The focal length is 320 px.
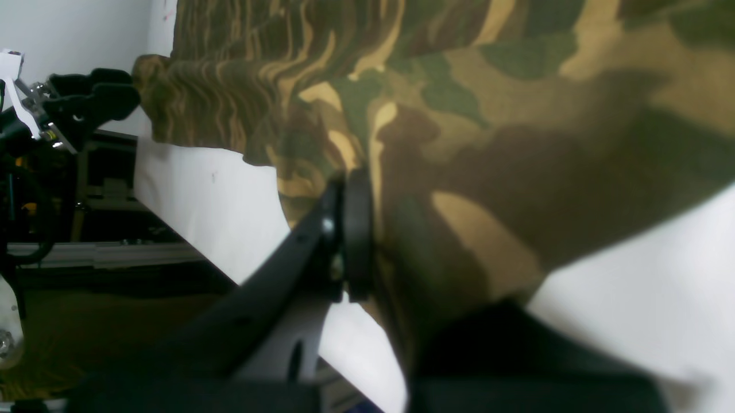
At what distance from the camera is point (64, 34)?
0.58 metres

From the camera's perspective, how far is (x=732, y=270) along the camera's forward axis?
0.09m

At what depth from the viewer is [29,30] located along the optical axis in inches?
21.78

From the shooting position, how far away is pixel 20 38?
21.69 inches

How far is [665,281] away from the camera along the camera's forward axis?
9.8cm

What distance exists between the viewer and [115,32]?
0.62 metres

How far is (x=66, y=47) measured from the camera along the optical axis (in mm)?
588

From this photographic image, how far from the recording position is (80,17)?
0.58 meters
